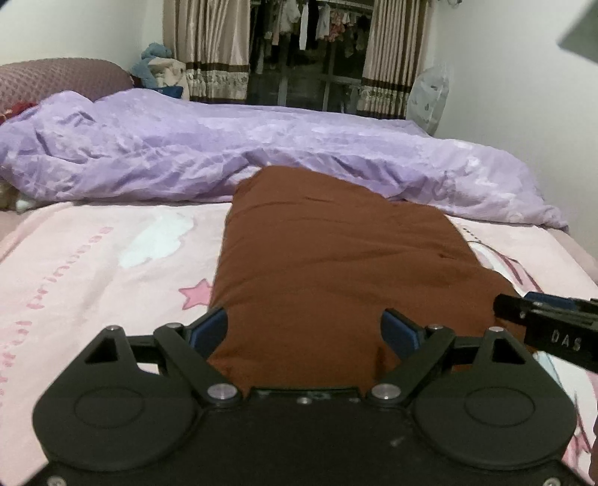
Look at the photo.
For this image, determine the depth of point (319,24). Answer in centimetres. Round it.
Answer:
Roughly 235 cm.
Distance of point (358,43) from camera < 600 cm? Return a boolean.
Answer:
True
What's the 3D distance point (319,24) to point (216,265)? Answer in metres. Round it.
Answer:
Roughly 3.15 m.
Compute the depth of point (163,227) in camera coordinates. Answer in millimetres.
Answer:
Roughly 408 mm.
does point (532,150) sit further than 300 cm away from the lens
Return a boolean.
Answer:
False
